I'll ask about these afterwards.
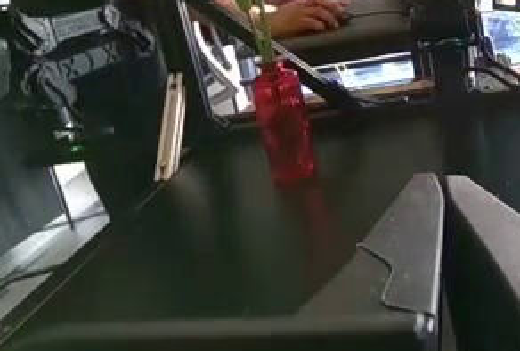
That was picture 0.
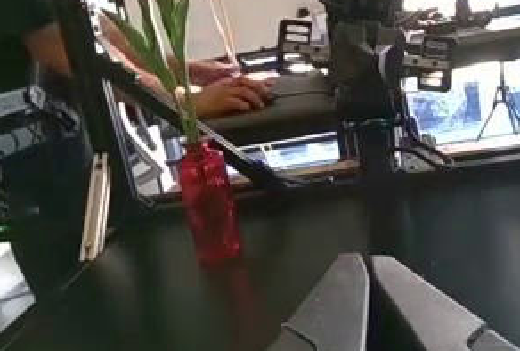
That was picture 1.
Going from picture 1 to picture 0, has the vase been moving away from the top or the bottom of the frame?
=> the bottom
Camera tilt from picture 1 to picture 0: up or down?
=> down
